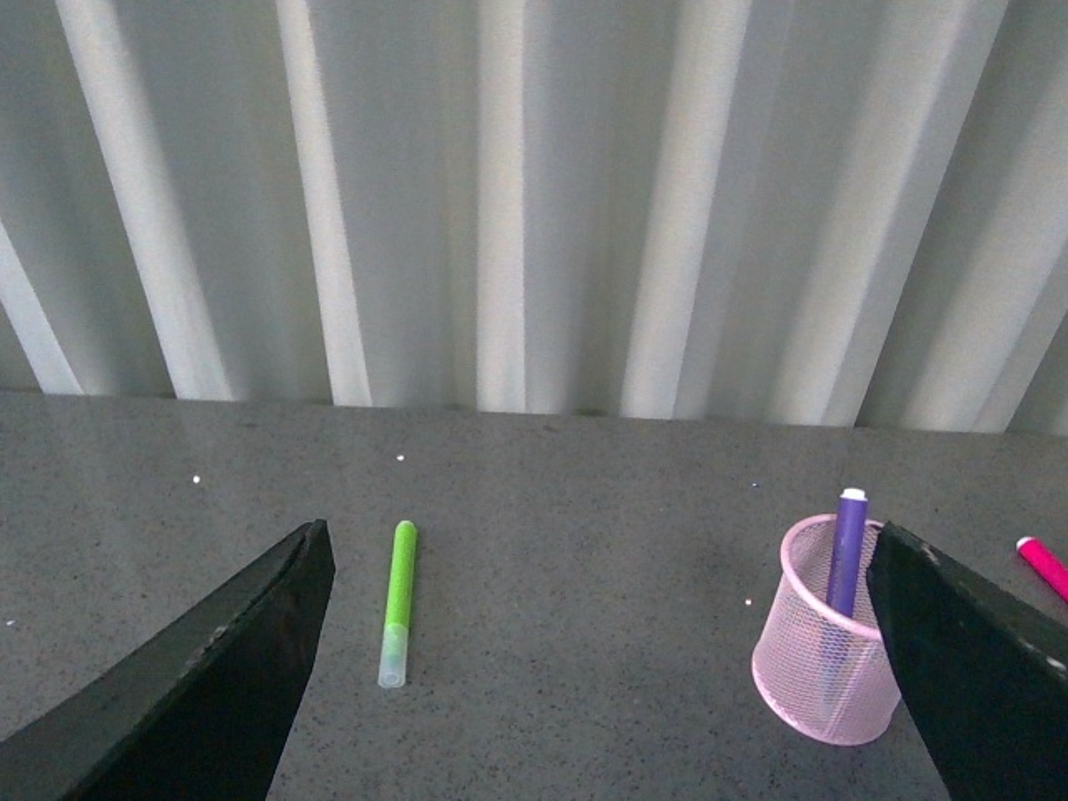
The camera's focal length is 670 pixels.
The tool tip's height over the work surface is twenty-eight centimetres.
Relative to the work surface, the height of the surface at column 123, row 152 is twenty-four centimetres.
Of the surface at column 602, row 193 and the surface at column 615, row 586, the surface at column 615, row 586 is lower.
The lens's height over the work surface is thirty-five centimetres.
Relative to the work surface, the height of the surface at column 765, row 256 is seventeen centimetres.
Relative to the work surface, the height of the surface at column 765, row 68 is thirty-two centimetres.
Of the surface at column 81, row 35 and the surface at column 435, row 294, the surface at column 81, row 35 is higher.
